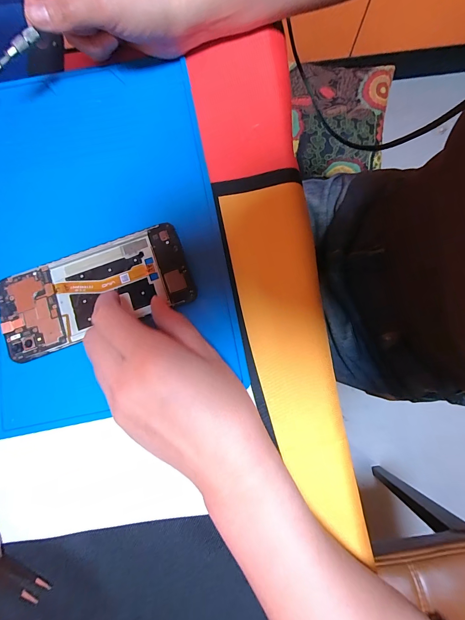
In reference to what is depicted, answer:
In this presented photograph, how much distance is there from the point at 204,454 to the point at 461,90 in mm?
1734

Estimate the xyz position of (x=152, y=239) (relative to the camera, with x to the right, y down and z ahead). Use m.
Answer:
(-0.066, -0.059, 0.245)

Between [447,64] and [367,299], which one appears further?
[447,64]

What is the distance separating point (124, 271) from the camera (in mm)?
244

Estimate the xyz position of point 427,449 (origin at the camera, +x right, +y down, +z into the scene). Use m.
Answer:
(0.688, 0.491, 1.067)

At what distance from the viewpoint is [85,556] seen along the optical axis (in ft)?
0.691

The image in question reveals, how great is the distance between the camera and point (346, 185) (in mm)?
482

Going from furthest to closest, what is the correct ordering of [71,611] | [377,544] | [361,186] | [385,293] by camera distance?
[377,544], [361,186], [385,293], [71,611]

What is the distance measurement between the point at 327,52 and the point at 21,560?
4.766 feet

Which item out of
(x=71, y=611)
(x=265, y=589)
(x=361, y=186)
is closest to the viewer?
(x=265, y=589)

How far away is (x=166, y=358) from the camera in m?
0.169

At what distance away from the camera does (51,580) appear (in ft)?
0.688

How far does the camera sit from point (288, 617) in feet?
0.524

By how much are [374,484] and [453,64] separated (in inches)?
61.67

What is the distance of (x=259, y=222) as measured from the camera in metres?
0.255

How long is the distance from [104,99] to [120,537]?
1.205ft

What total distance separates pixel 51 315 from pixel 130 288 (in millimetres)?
63

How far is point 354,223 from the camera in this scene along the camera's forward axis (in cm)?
42.0

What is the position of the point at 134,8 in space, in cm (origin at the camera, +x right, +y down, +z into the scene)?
(-7.8, -24.0, 23.0)

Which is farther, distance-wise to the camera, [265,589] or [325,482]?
[325,482]

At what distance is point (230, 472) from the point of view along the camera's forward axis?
0.555ft

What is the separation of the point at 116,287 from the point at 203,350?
97 millimetres

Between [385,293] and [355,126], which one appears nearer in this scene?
[385,293]
